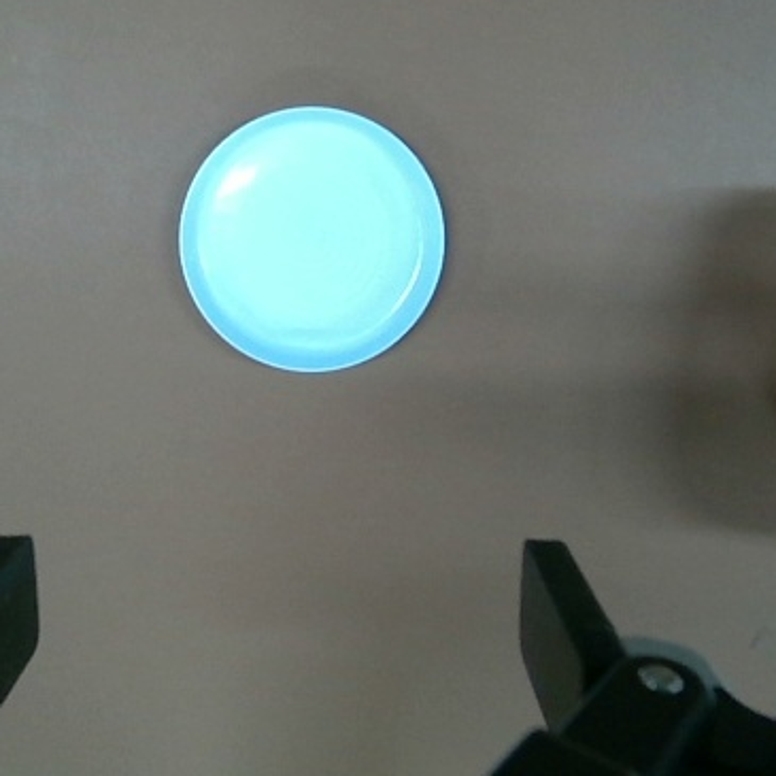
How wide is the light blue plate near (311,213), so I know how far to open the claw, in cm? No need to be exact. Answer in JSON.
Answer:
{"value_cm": 18}
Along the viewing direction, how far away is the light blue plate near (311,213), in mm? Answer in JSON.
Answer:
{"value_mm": 590}
